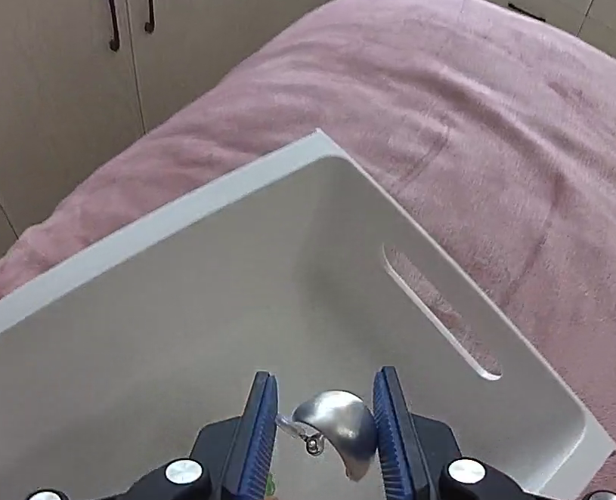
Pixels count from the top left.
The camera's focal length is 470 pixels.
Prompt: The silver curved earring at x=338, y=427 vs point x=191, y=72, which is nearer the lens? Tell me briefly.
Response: It looks like the silver curved earring at x=338, y=427 is nearer.

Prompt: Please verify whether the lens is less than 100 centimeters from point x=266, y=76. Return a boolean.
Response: true

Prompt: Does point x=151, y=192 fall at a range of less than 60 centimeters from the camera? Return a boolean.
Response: true

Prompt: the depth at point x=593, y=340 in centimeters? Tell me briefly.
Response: Point x=593, y=340 sits about 26.2 centimeters away.

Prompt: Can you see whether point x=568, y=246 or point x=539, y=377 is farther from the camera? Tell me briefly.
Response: Point x=568, y=246 is further.

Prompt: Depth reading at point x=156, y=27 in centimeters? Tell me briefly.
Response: It's 79.0 centimeters away.

